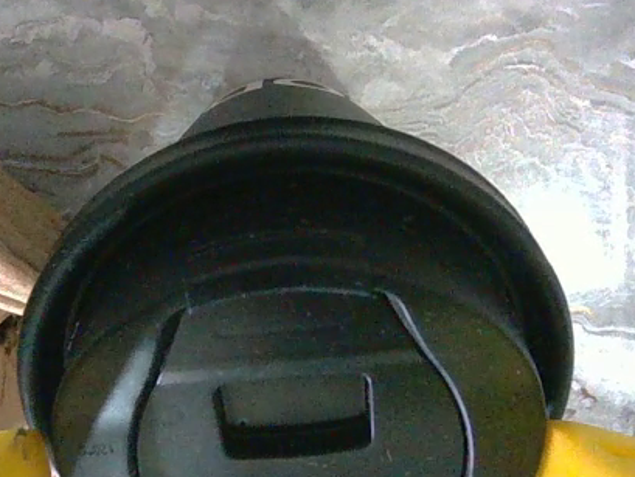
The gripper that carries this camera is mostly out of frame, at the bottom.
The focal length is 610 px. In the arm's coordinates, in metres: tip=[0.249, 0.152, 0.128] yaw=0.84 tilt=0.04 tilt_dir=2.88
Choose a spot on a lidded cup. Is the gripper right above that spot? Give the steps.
Lidded cup: pixel (297, 381)
Where the gripper would land: (289, 455)
Offset right in the image ~ 0.001 m
Offset up in the image ~ 0.020 m
Image right, in the arm's axes = (cos(yaw), sin(yaw)) = (cos(0.84), sin(0.84)) = (0.667, 0.745)
Image up, in the arm's axes = (-sin(yaw), cos(yaw)) = (-0.745, 0.667)
Move = offset right * image right + offset up * image up = 0.001 * (0.667, 0.745) + 0.020 * (-0.745, 0.667) = (-0.014, 0.014) m
Target = tip + move = (0.249, 0.152) + (-0.014, 0.014) = (0.235, 0.166) m
Length of the move = sqrt((-0.014)**2 + 0.014**2) = 0.01980 m
Lined up (within 0.02 m)? 0.01980 < 0.02, so yes
